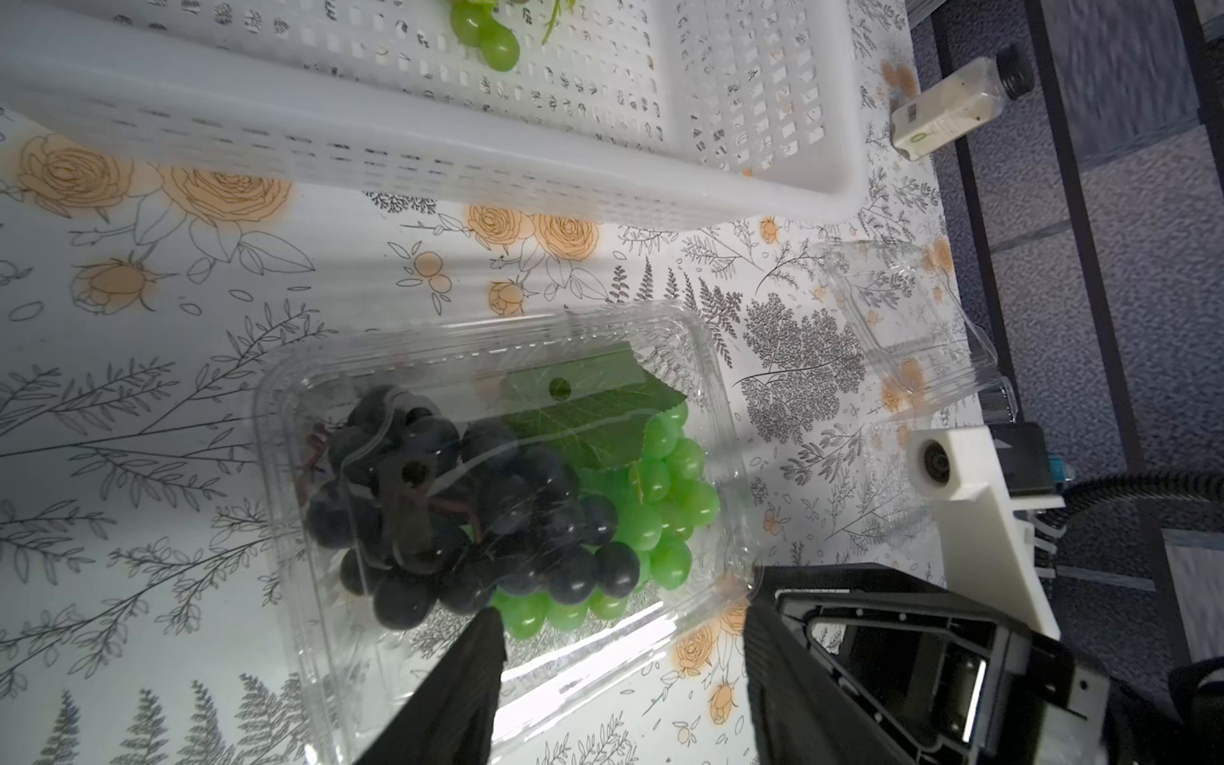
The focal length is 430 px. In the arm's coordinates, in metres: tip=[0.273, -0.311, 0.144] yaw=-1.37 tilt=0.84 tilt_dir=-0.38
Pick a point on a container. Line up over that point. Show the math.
Container: at (354, 660)
Spot straight below the gripper: (531, 575)
Gap right in the image ≈ -0.045 m
Gap up in the image ≈ -0.037 m
Image right, in the arm's axes = (cos(yaw), sin(yaw)) = (cos(-1.37), sin(-1.37)) = (0.199, -0.980)
Image up, in the arm's axes = (-sin(yaw), cos(yaw)) = (0.980, 0.199)
Move = gap right * image right + gap up * image up = -0.045 * (0.199, -0.980) + (-0.037) * (0.980, 0.199) = (-0.045, 0.037) m
Goal = tip + move = (0.273, -0.311) + (-0.045, 0.037) = (0.228, -0.274) m
Length of the move = sqrt((-0.045)^2 + 0.037^2) = 0.058 m
Lined up already (within 0.02 m)? 0.058 >= 0.02, so no
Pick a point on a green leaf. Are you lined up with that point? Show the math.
Green leaf: at (593, 426)
Spot straight below the gripper: (531, 575)
Gap right in the image ≈ 0.025 m
Gap up in the image ≈ 0.048 m
Image right, in the arm's axes = (cos(yaw), sin(yaw)) = (cos(-1.37), sin(-1.37)) = (0.199, -0.980)
Image up, in the arm's axes = (-sin(yaw), cos(yaw)) = (0.980, 0.199)
Move = gap right * image right + gap up * image up = 0.025 * (0.199, -0.980) + 0.048 * (0.980, 0.199) = (0.052, -0.015) m
Goal = tip + move = (0.273, -0.311) + (0.052, -0.015) = (0.325, -0.326) m
Length of the move = sqrt(0.052^2 + (-0.015)^2) = 0.054 m
Lined up (within 0.02 m)? 0.054 >= 0.02, so no
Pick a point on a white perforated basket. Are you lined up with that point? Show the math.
White perforated basket: at (677, 115)
Spot straight below the gripper: (531, 575)
Gap right in the image ≈ 0.111 m
Gap up in the image ≈ 0.251 m
Image right, in the arm's axes = (cos(yaw), sin(yaw)) = (cos(-1.37), sin(-1.37)) = (0.199, -0.980)
Image up, in the arm's axes = (-sin(yaw), cos(yaw)) = (0.980, 0.199)
Move = gap right * image right + gap up * image up = 0.111 * (0.199, -0.980) + 0.251 * (0.980, 0.199) = (0.268, -0.059) m
Goal = tip + move = (0.273, -0.311) + (0.268, -0.059) = (0.541, -0.370) m
Length of the move = sqrt(0.268^2 + (-0.059)^2) = 0.274 m
Lined up (within 0.02 m)? 0.274 >= 0.02, so no
